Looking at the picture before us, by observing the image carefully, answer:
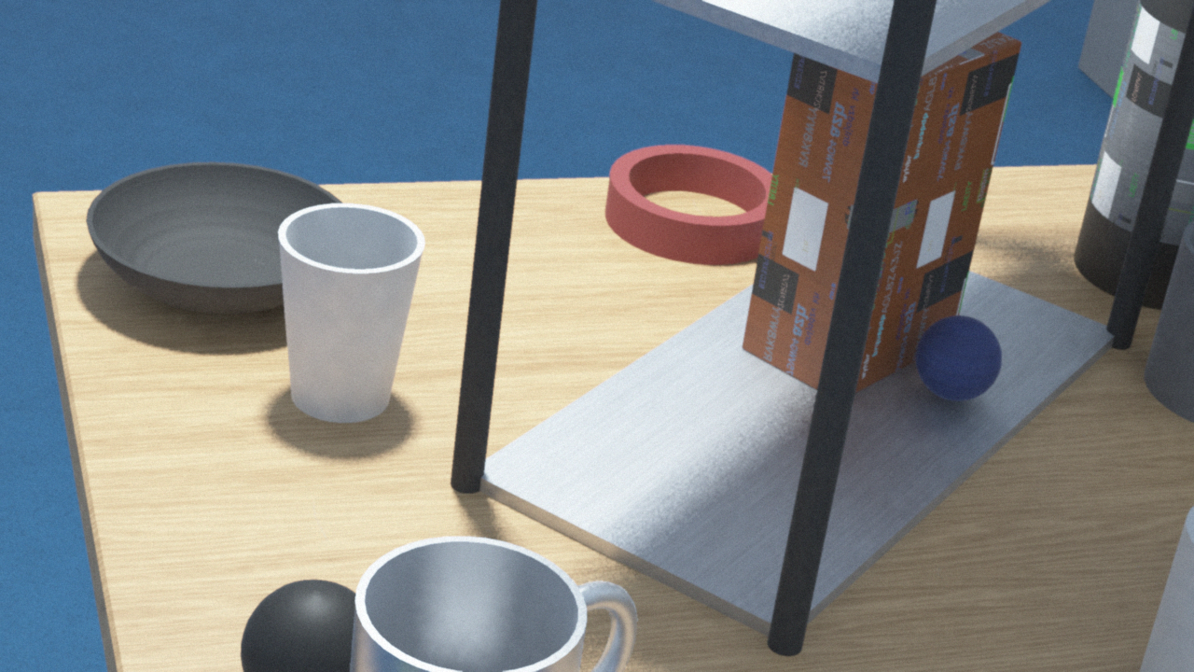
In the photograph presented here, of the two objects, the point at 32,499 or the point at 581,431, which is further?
the point at 32,499

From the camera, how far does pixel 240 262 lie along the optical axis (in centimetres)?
113.3

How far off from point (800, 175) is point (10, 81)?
1838 millimetres

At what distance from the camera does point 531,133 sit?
273.7cm

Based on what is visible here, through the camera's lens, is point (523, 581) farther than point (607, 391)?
No

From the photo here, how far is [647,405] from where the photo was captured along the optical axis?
3.461ft

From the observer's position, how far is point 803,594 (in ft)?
2.946

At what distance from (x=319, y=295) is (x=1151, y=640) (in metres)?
0.381

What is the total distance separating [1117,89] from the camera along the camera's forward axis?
120.3cm

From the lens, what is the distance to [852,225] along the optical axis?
0.820 meters

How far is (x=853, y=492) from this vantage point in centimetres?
101.2

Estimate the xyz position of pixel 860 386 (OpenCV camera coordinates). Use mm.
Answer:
(128, 25, 1087)

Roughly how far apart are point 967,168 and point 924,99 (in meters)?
0.071

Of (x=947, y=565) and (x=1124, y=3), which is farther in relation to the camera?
(x=1124, y=3)

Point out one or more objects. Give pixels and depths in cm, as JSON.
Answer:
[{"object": "ball", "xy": [958, 357], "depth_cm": 106.6}, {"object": "box", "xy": [920, 217], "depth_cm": 105.8}]

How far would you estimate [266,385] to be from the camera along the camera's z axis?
3.423 feet

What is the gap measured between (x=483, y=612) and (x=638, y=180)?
471 millimetres

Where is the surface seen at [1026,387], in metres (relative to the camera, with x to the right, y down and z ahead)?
(0.213, 0.026, 1.112)
